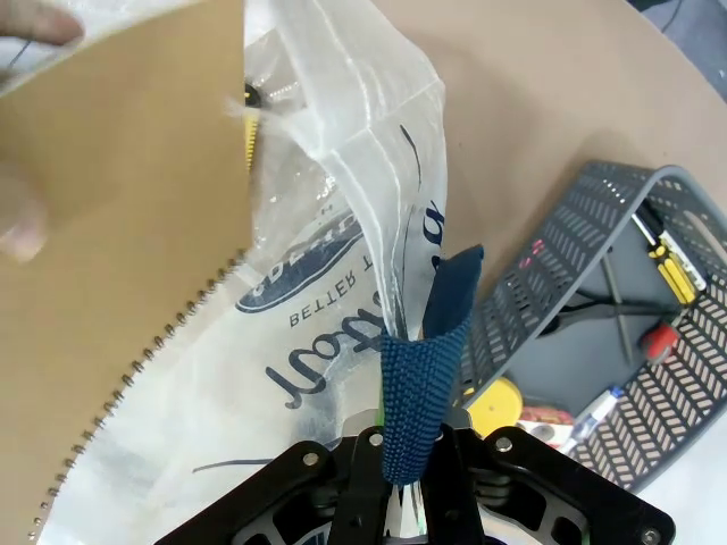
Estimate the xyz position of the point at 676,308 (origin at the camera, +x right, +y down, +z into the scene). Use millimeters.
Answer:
(333, 29, 353)

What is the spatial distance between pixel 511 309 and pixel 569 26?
25.1 centimetres

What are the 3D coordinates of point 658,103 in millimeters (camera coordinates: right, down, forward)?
(274, -165, 291)

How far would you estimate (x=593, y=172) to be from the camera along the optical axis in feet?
0.970

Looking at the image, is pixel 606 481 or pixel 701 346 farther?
pixel 701 346

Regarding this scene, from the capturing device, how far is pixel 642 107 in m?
0.296

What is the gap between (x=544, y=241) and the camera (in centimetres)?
31.7

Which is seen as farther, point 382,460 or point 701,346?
point 701,346

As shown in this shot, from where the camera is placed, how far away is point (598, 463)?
1.230 feet

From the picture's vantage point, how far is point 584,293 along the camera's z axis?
36.0 centimetres

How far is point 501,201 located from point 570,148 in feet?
0.267

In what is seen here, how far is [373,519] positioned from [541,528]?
44mm

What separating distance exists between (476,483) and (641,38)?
394 mm

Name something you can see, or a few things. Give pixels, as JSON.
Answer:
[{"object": "brown spiral notebook", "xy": [126, 170]}]

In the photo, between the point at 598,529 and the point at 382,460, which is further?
the point at 382,460

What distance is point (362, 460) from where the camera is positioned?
9.2 cm

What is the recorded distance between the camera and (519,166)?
33.4 centimetres

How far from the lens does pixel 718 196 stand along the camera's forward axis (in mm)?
313
